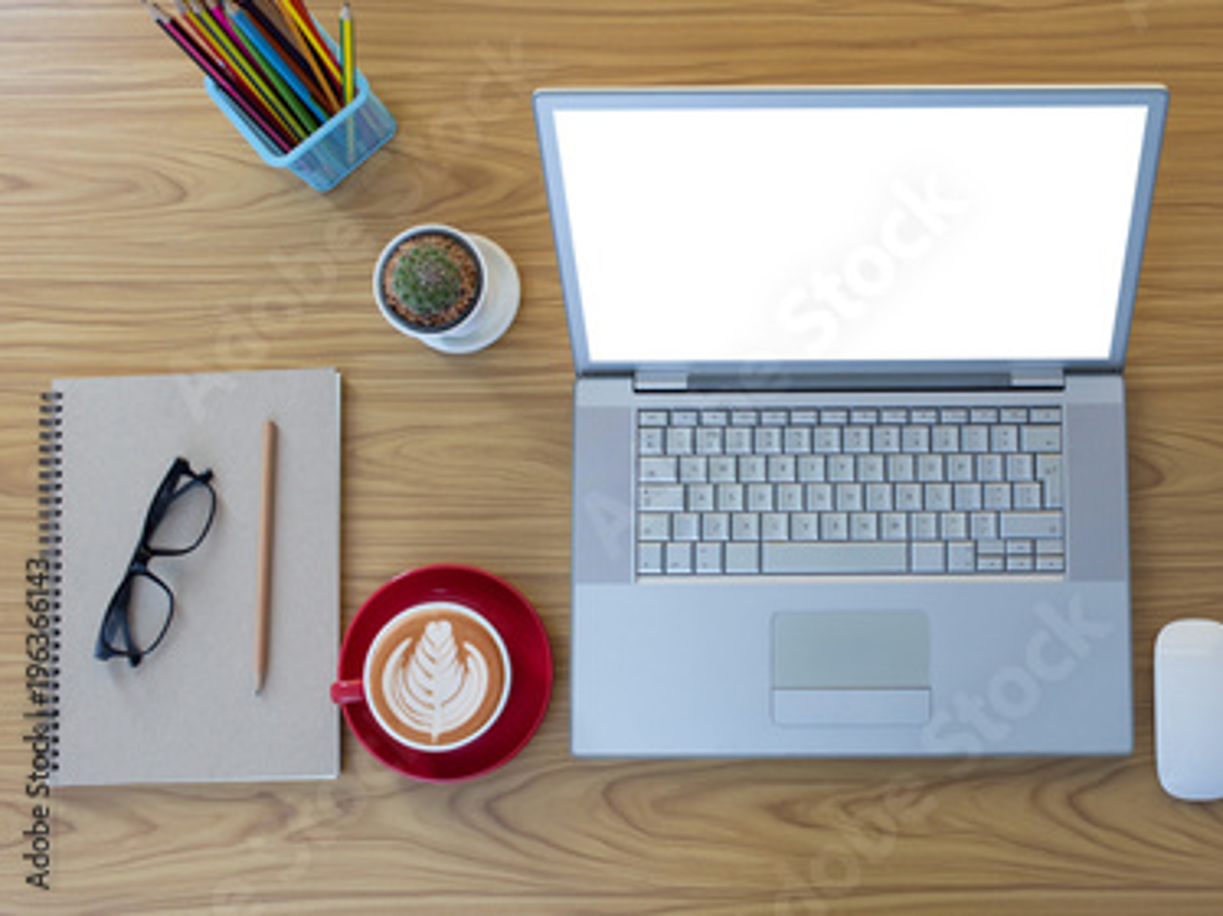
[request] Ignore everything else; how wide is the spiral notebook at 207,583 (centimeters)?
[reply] 18.6 centimeters
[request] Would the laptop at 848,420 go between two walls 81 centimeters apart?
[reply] yes
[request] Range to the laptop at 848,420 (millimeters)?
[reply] 1098 millimeters
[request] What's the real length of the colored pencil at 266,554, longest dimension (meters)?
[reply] 0.173 meters
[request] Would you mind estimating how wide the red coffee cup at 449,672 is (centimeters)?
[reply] 13.4 centimeters
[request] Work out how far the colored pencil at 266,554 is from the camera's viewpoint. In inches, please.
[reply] 44.0 inches
